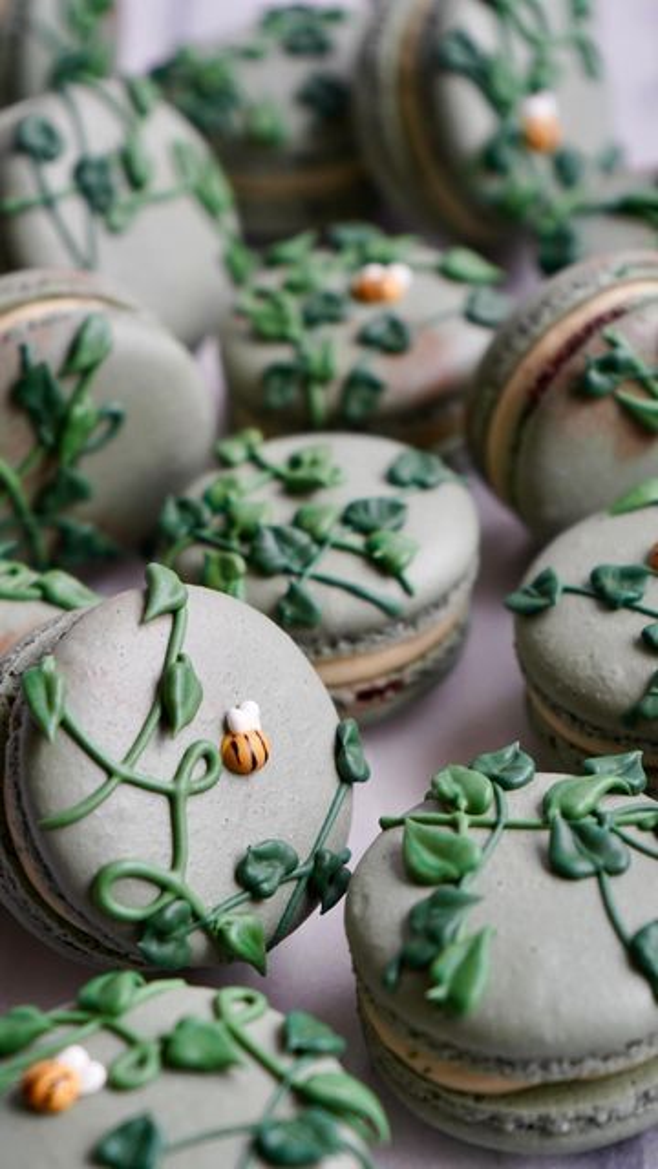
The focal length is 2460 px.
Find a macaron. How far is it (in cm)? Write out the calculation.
Position in the image: (337, 556)
Edges: (201, 479), (465, 632)
Size in the image = sqrt((465 - 201)^2 + (632 - 479)^2) = 305 px
Real size: about 4.1 cm
Distance = focal length * real size / size in the image = 2460 * 4.1 / 305 = 33.1 cm
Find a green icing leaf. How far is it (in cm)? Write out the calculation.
Position in the image: (346, 1102)
Edges: (295, 1080), (390, 1133)
Size in the image = sqrt((390 - 295)^2 + (1133 - 1080)^2) = 109 px
Real size: about 1.2 cm
Distance = focal length * real size / size in the image = 2460 * 1.2 / 109 = 27.1 cm
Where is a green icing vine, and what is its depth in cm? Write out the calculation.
Position in the image: (183, 788)
Edges: (147, 568), (264, 970)
Size in the image = sqrt((264 - 147)^2 + (970 - 568)^2) = 419 px
Real size: about 4.9 cm
Distance = focal length * real size / size in the image = 2460 * 4.9 / 419 = 28.8 cm
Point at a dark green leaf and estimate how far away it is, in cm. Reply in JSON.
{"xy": [44, 696], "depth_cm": 28.3}
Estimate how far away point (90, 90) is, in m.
0.380
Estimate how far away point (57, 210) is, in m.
0.365
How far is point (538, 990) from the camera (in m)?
0.268
